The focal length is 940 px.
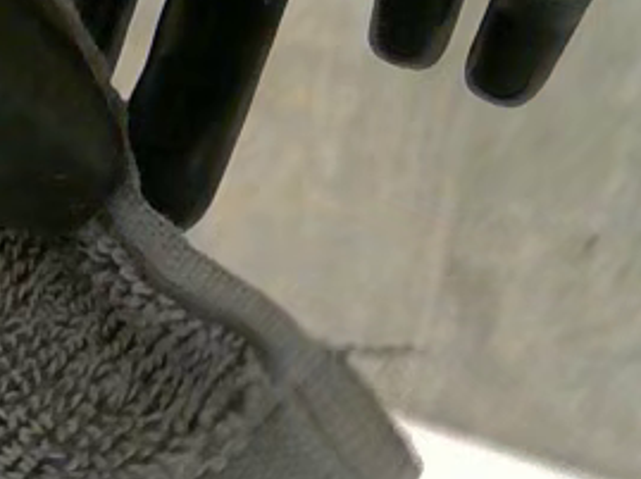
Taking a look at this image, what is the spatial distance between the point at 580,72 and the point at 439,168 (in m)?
0.106

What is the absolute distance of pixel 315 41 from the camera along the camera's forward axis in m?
0.718

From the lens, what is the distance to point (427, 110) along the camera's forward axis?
2.257ft

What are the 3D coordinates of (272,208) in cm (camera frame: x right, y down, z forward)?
(-3.8, -2.3, 74.2)

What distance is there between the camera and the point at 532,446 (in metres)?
0.671

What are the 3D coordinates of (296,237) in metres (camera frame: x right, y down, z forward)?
(-0.020, -0.001, 0.734)

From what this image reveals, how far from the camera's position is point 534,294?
26.20 inches

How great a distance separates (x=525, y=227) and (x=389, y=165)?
0.342 ft

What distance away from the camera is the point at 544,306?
0.663 m

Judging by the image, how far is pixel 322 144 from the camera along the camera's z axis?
72.2 centimetres

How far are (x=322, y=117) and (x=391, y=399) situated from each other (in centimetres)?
21.5

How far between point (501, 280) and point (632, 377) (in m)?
0.102

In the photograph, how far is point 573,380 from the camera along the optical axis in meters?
0.658

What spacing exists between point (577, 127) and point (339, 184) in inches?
6.57

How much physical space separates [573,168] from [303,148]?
19.1cm

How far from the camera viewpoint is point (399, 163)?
0.698 meters

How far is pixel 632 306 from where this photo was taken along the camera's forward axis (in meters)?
0.641

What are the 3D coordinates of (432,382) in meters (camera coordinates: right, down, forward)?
(0.078, 0.104, 0.698)
